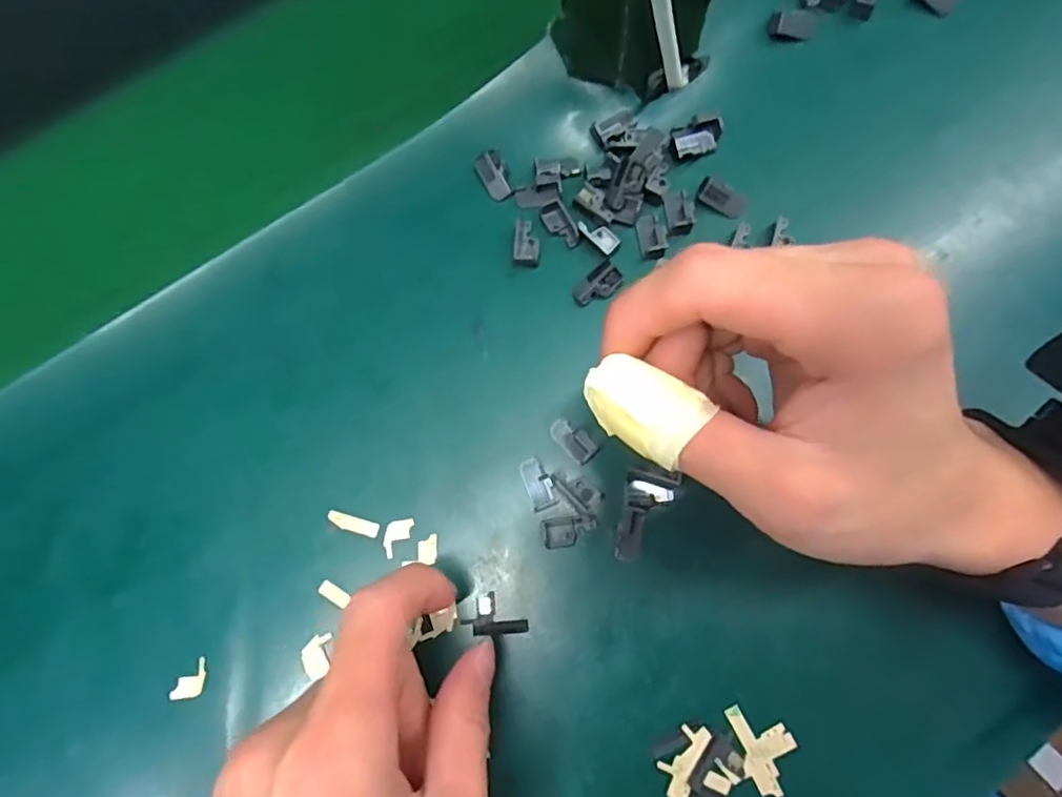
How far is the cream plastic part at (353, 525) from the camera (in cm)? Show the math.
Edge pixels: (327, 517), (378, 531)
True span: about 2.2 cm
Apparent span = sqrt((378 - 327)^2 + (531 - 517)^2) = 53 px
Focal length: about 610 px
Distance from the camera = focal length * true span / apparent span = 610 * 2.2 / 53 = 25.3 cm
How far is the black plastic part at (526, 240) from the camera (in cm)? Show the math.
Edge pixels: (529, 220), (524, 266)
True span: about 2.1 cm
Apparent span = sqrt((529 - 524)^2 + (266 - 220)^2) = 46 px
Distance from the camera = focal length * true span / apparent span = 610 * 2.1 / 46 = 27.8 cm
